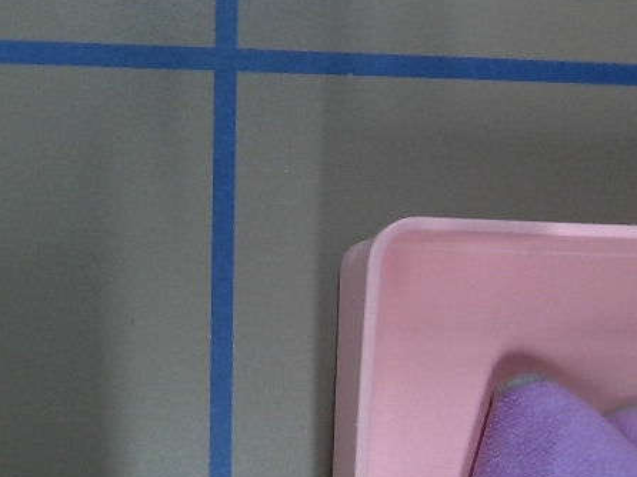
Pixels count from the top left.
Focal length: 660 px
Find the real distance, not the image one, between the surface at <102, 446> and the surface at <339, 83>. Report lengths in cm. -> Straight line: 19.8 centimetres.
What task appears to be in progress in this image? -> The task is not certain, but it may involve placing cloth into a container or removing it.
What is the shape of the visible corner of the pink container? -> The visible corner of the container is rounded.
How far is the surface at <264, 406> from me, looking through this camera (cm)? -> Estimated at 30.3 centimetres.
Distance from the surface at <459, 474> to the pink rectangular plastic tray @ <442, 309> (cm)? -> ~8.0 centimetres
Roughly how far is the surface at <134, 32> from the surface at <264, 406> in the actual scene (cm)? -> About 17.9 centimetres apart.
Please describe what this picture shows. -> The picture shows part of a pink container holding purple fabric, resting on a grey surface marked with crossing blue lines.
